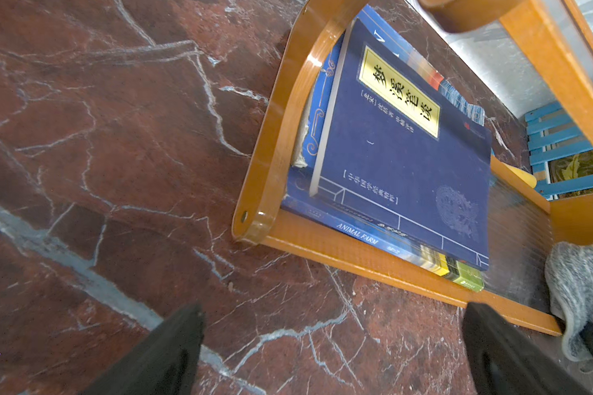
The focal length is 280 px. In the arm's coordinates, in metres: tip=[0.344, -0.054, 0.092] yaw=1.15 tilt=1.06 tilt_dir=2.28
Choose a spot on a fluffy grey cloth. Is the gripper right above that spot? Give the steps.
Fluffy grey cloth: at (591, 274)
Going straight down, the gripper lands at: (243, 312)
Offset right in the picture ≈ 0.425 m
Offset up in the picture ≈ 0.032 m
Picture right, in the arm's axes = (cos(yaw), sin(yaw)) = (cos(1.15), sin(1.15)) = (0.408, 0.913)
Picture up, in the arm's axes = (-sin(yaw), cos(yaw)) = (-0.913, 0.408)
Move = offset right × picture right + offset up × picture up = 0.425 × (0.408, 0.913) + 0.032 × (-0.913, 0.408) = (0.144, 0.401) m
Goal = tip + move = (0.344, -0.054) + (0.144, 0.401) = (0.488, 0.347) m
Length of the move = √(0.144² + 0.401²) = 0.426 m
Lined up (within 0.02 m)? 0.426 ≥ 0.02, so no
